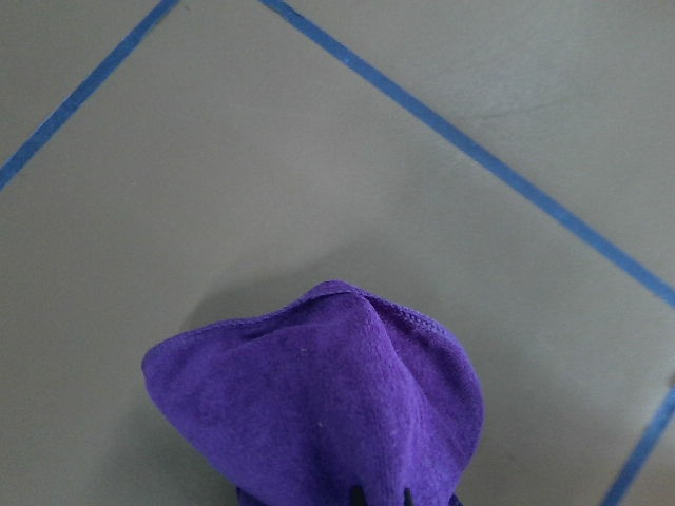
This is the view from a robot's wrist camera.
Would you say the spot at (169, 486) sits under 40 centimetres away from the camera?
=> yes
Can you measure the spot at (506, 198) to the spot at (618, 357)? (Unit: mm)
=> The direct distance between the spot at (506, 198) and the spot at (618, 357) works out to 128 millimetres.
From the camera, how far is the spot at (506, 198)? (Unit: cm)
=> The spot at (506, 198) lies at roughly 33.1 centimetres from the camera.
